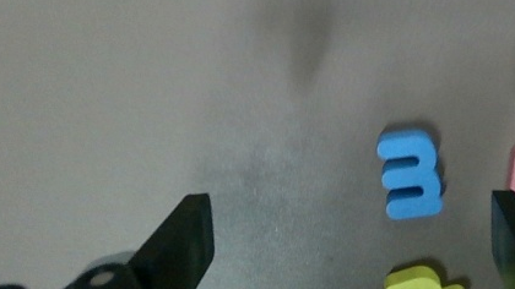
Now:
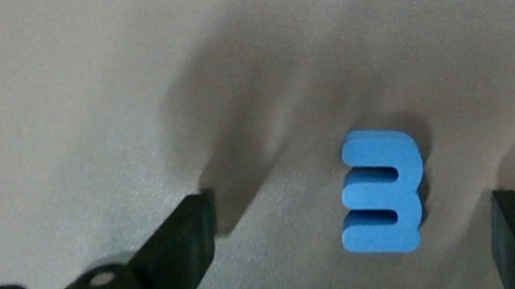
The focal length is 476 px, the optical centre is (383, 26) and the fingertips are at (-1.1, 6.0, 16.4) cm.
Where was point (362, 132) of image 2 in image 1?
[389, 134]
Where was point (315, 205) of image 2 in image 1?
[364, 190]
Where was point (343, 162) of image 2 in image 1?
[379, 157]
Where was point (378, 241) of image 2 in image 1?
[412, 209]
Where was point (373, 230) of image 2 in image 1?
[407, 202]
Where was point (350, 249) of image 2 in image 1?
[393, 217]
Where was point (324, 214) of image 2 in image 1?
[371, 196]
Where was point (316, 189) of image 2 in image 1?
[364, 178]
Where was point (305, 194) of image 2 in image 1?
[356, 183]
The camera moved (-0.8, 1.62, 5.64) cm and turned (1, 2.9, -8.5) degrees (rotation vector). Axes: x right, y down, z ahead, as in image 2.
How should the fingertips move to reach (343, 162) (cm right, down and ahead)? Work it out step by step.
In image 1: (379, 157)
Lens distortion: small
With the camera's turn undone = (379, 157) rotated by (-1, -2.9, 8.5) degrees = (335, 162)
Shift in x = 335 - 343 = -8 px, too small to triangulate
Estimated depth ≈ 14.7 cm
Right of the camera = (x - centre x) × depth / focal length = (343 - 383) × 14.7 / 476 = -1.2 cm
Down from the camera = (y - centre y) × depth / focal length = (162 - 26) × 14.7 / 476 = 4.2 cm
Offset = (right, down, depth) - fingertips = (-1.2, 4.2, 14.7) - (-1.1, 6.0, 16.4) = (-0.1, -1.8, -1.7) cm
Between the fingers? no
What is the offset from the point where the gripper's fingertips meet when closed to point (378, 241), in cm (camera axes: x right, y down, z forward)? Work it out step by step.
In image 1: (412, 209)
Lens distortion: small
With the camera's turn undone = (412, 209) rotated by (-1, -2.9, 8.5) degrees = (360, 219)
Shift in y = 219 - 241 = -22 px
Pixels from centre = 219 - 26 = 193 px
Depth = (focal length × move down - pixels from centre × move ahead) / shift = (476 × 1.62 - 193 × 5.64) / (-22) = (771.12 - 1088.52) / (-22) = -317.4 / (-22) = 14.4 cm
Right of the camera = (x - centre x) × depth / focal length = (378 - 383) × 14.4 / 476 = -0.2 cm
Down from the camera = (y - centre y) × depth / focal length = (241 - 26) × 14.4 / 476 = 6.5 cm
Offset = (right, down, depth) - fingertips = (-0.2, 6.5, 14.4) - (-1.1, 6.0, 16.4) = (0.9, 0.5, -2.0) cm
Between the fingers? yes
